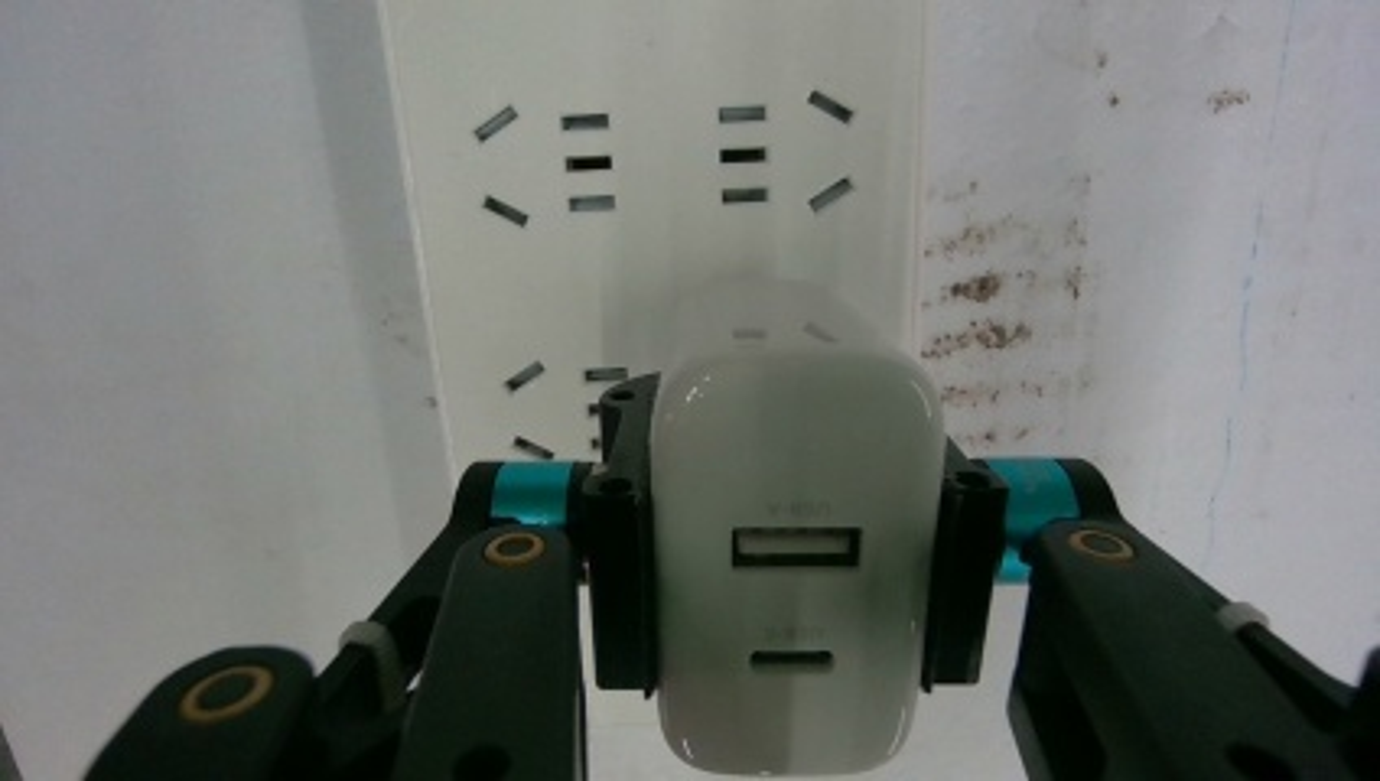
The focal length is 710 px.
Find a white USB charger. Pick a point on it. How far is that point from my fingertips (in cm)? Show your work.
Where the fingertips would meet: pixel (745, 431), depth ~ 11.2 cm
White USB charger: pixel (792, 564), depth ~ 7.6 cm
Forward = object depth - fingertip depth = 7.6 - 11.2 = -3.6 cm
Right of the fingertips ~ 0.2 cm
Down from the fingertips ~ 1.2 cm
Straight-line distance = sqrt(forward**2 + right**2 + down**2) = sqrt((-3.6)**2 + 0.2**2 + 1.2**2) = 3.8 cm
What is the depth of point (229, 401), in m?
0.15
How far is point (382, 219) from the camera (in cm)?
14.3
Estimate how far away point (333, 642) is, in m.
0.17
